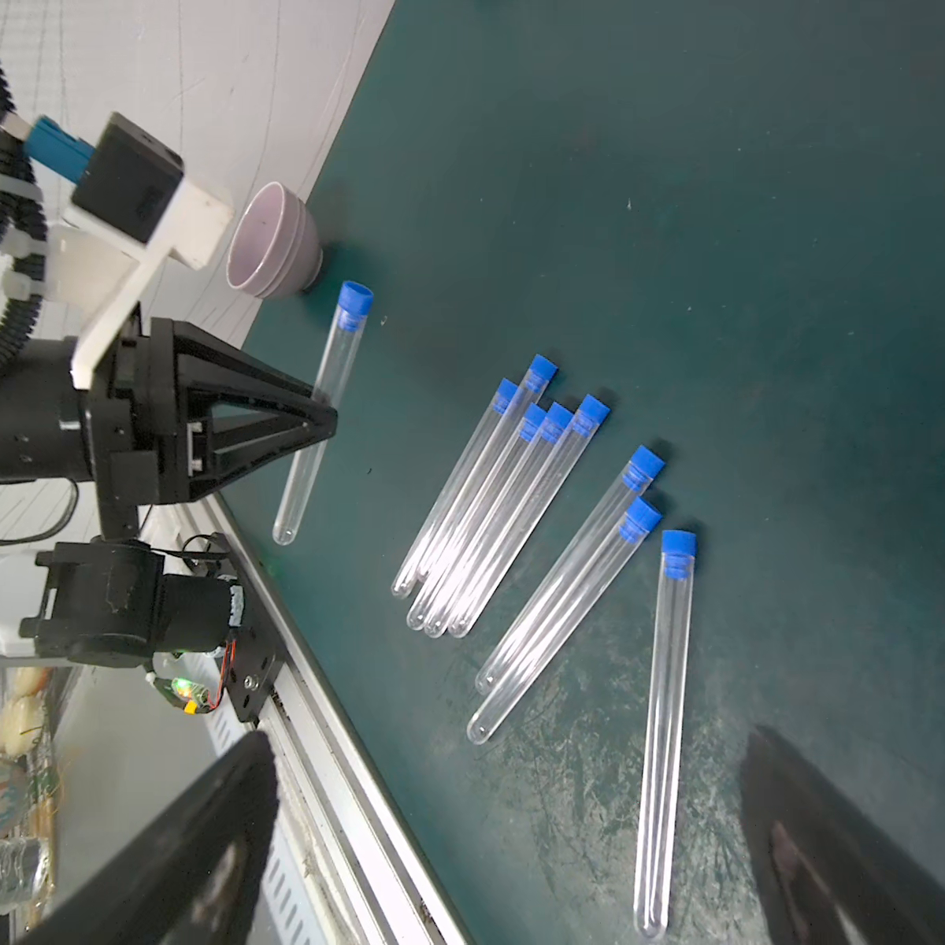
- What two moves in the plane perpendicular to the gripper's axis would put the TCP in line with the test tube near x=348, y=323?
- left: 79 millimetres, then up: 26 millimetres
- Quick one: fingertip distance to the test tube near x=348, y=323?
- roughly 224 millimetres
